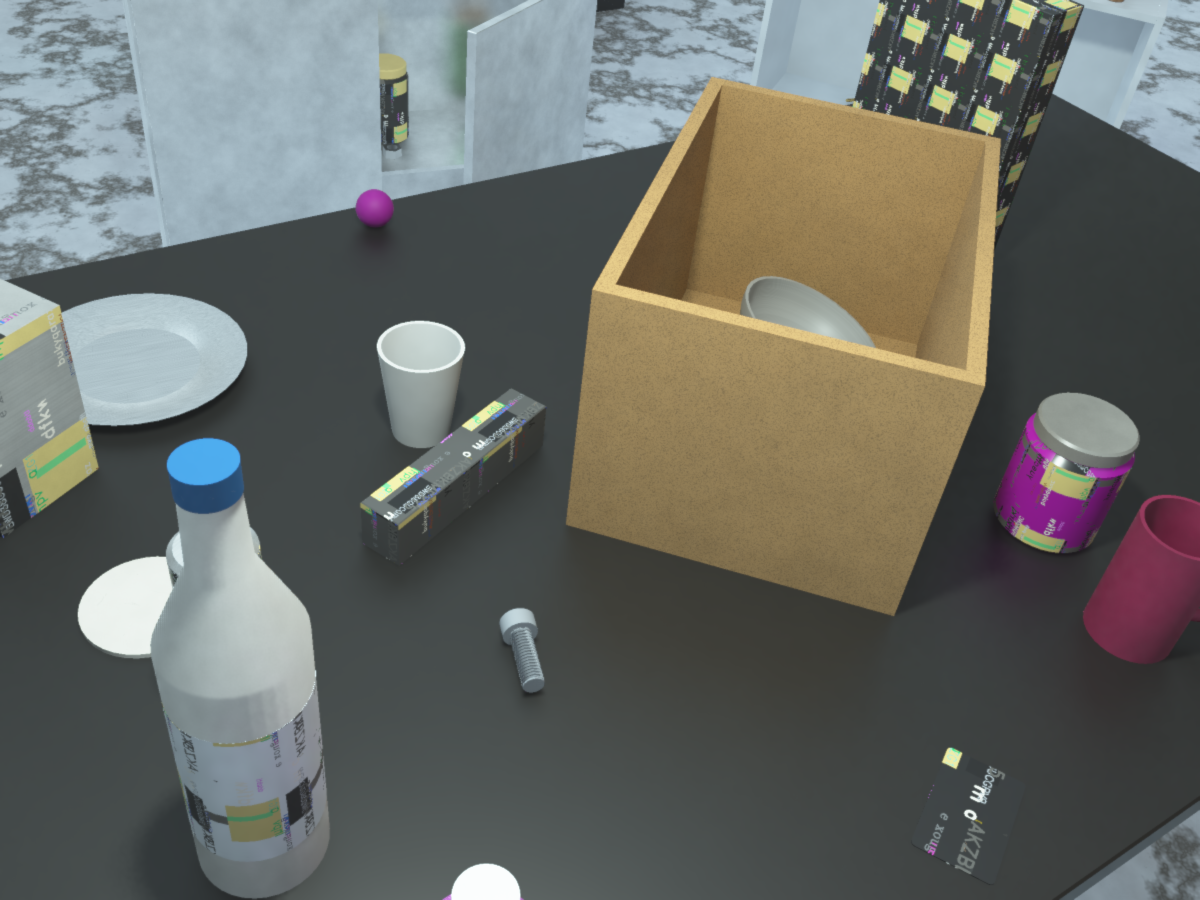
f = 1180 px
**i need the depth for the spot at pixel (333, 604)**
84.3 centimetres

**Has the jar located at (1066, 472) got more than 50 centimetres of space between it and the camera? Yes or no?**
yes

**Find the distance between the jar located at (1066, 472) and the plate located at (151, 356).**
76.5 centimetres

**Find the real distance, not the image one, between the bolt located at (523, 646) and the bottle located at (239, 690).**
27.9 centimetres

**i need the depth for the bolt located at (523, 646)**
80.6 centimetres

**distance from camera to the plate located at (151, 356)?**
102.7 centimetres

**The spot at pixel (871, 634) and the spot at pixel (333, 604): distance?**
39.3 centimetres

